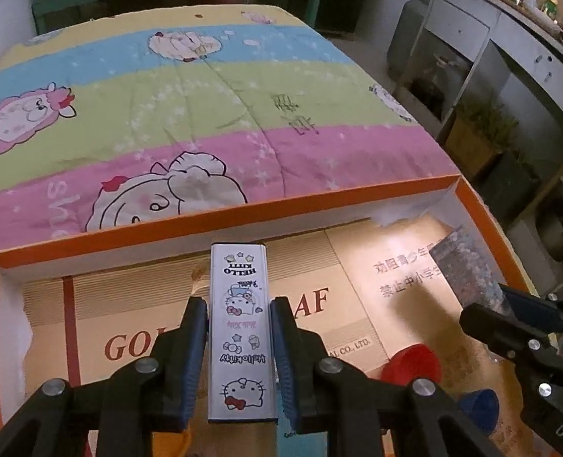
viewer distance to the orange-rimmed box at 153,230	13.0 cm
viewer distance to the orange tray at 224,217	14.2 cm
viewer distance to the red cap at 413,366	13.2 cm
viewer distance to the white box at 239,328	11.4 cm
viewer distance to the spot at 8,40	31.3 cm
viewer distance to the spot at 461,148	110.1 cm
